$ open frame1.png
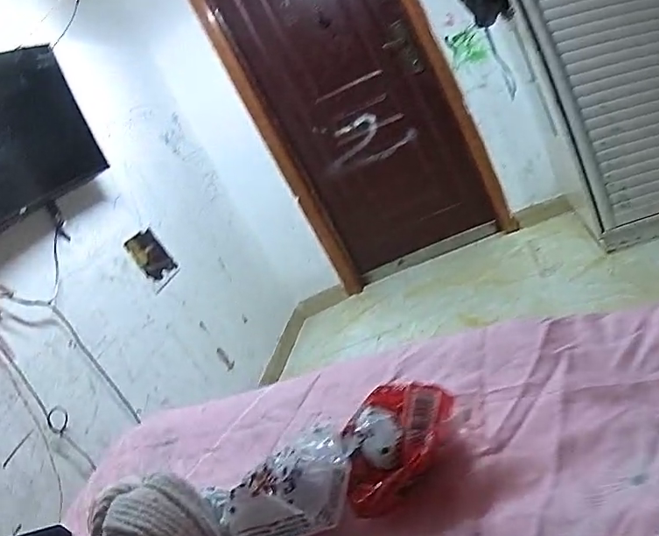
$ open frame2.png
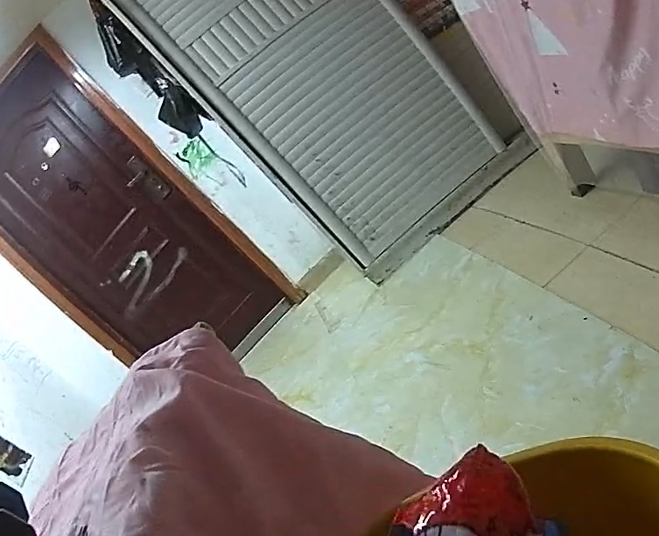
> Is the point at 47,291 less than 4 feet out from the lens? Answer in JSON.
{"answer": false}
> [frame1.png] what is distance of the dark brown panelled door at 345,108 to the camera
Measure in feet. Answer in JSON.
{"answer_ft": 8.1}
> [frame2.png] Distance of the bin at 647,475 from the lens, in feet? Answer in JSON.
{"answer_ft": 0.6}
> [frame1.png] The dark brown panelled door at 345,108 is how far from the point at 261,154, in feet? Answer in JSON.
{"answer_ft": 1.5}
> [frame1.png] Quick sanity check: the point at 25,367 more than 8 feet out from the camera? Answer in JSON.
{"answer": false}
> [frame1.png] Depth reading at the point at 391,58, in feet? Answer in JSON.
{"answer_ft": 7.7}
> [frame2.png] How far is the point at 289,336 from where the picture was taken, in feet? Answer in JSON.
{"answer_ft": 8.3}
